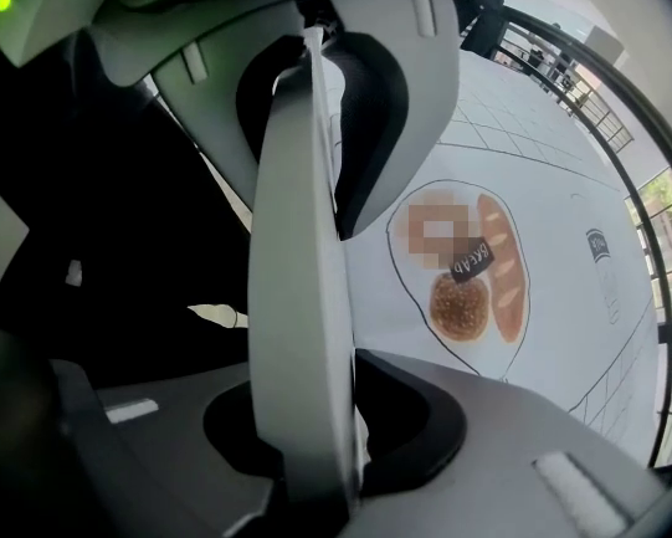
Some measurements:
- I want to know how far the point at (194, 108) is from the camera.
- 0.038 m
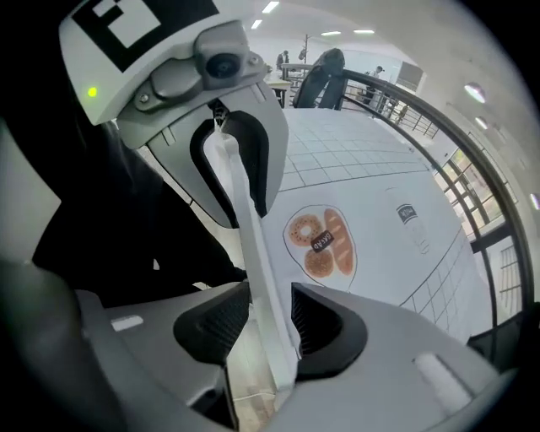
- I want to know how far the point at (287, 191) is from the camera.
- 0.264 m
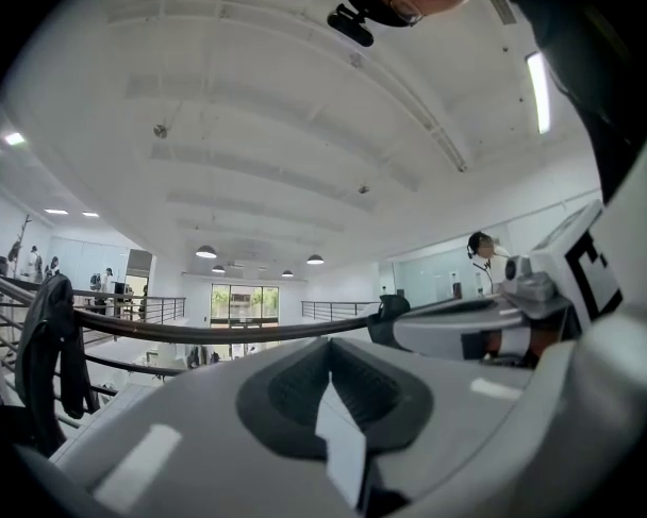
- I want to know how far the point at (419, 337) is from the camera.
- 0.104 m
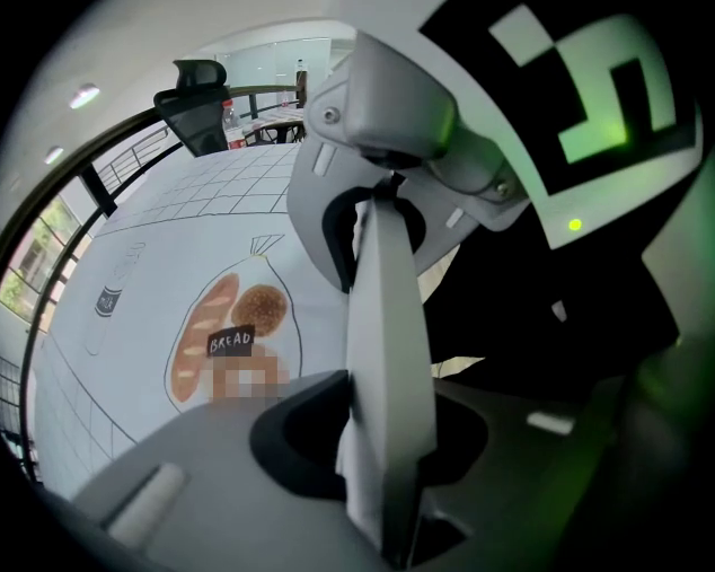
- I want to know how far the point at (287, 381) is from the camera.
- 0.111 m
